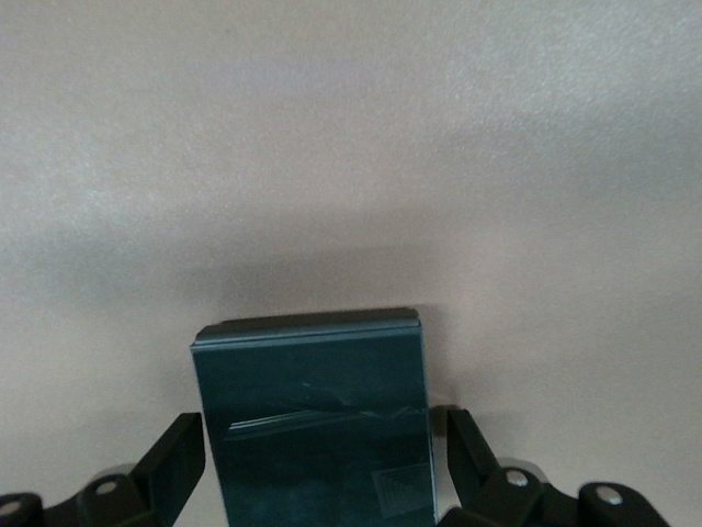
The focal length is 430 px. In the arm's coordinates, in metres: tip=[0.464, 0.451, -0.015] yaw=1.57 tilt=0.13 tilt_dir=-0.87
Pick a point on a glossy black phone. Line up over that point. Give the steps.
Glossy black phone: pixel (313, 417)
Spot straight below the gripper: (325, 419)
Gap right in the picture: about 0.001 m
Gap up in the picture: about 0.019 m
Picture right, in the arm's axes = (cos(yaw), sin(yaw)) = (cos(1.57), sin(1.57)) = (0.001, 1.000)
Picture up, in the arm's axes = (-sin(yaw), cos(yaw)) = (-1.000, 0.001)
Move = gap right * picture right + gap up * picture up = 0.001 * (0.001, 1.000) + 0.019 * (-1.000, 0.001) = (-0.019, 0.001) m
New position = tip + move = (0.464, 0.451) + (-0.019, 0.001) = (0.445, 0.452) m
Length of the move = sqrt((-0.019)^2 + 0.001^2) = 0.019 m
Lined up already (within 0.02 m)? 0.019 < 0.02, so yes
